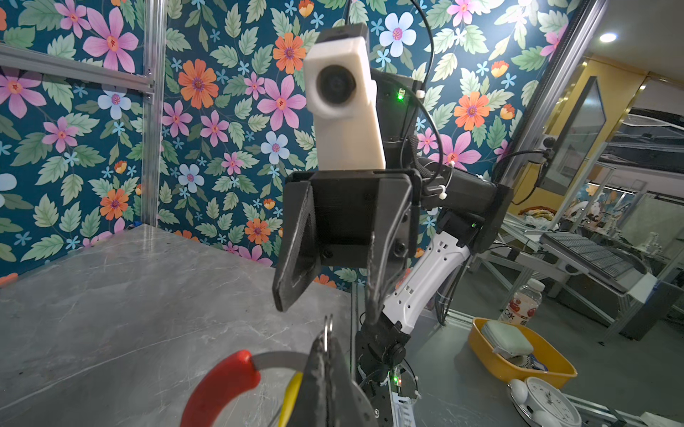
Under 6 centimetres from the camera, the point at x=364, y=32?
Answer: no
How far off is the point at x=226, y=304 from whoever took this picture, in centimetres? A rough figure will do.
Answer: 58 centimetres
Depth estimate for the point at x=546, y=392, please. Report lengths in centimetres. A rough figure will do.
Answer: 56 centimetres
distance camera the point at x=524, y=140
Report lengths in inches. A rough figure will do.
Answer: 24 inches
